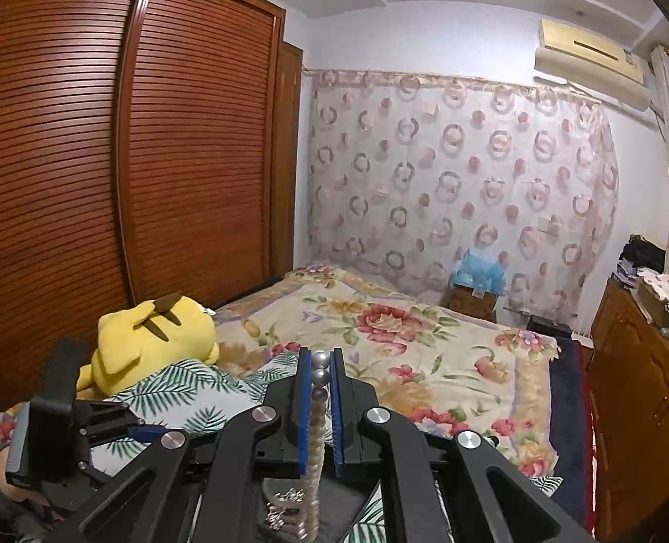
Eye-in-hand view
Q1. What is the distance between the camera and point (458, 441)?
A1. around 6.4 cm

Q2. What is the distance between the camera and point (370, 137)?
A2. around 193.8 cm

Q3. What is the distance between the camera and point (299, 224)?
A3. around 243.8 cm

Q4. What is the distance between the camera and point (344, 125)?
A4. around 199.6 cm

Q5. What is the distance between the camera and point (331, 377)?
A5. around 10.1 cm

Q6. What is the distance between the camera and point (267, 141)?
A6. around 121.7 cm

